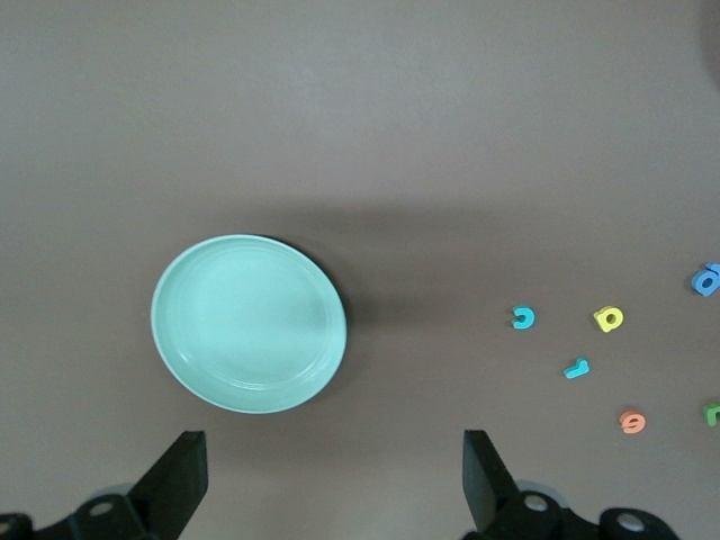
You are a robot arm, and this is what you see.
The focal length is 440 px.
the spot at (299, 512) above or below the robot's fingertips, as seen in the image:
below
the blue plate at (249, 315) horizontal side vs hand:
left
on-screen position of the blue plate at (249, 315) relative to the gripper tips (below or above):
above
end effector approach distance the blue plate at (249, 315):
29.8 cm
